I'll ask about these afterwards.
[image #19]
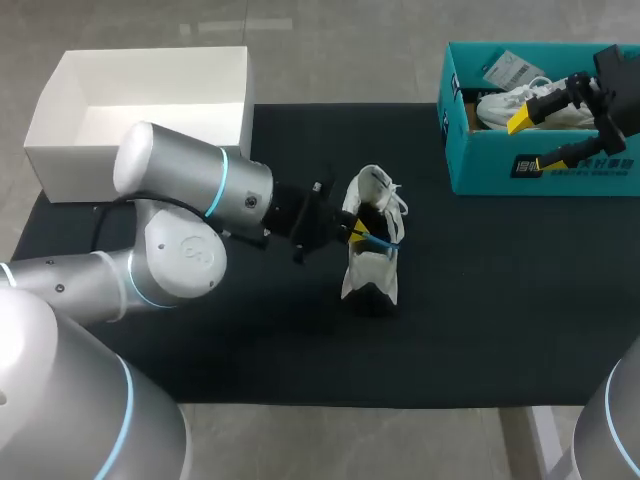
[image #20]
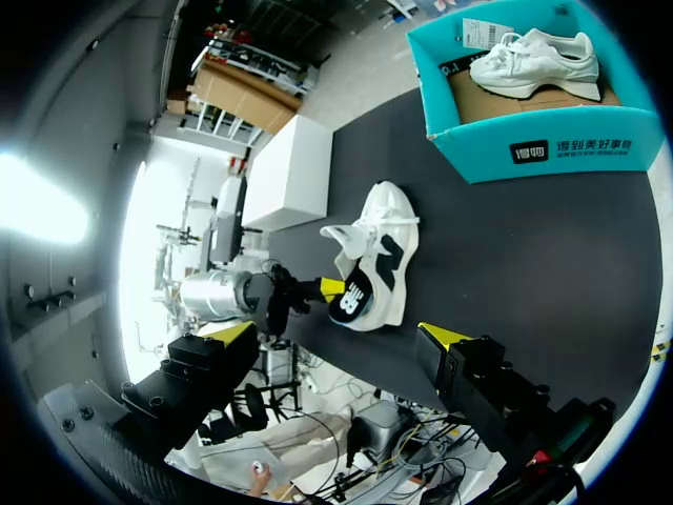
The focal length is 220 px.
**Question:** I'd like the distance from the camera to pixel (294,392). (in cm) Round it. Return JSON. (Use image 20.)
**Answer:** {"answer_cm": 186}

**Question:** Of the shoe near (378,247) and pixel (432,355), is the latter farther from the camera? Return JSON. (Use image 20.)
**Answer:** {"answer": false}

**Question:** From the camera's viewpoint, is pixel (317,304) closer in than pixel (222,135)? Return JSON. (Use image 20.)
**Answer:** {"answer": true}

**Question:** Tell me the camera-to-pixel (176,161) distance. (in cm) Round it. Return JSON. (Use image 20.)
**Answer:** {"answer_cm": 352}

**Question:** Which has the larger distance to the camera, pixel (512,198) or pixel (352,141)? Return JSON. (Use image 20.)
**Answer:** {"answer": "pixel (352,141)"}

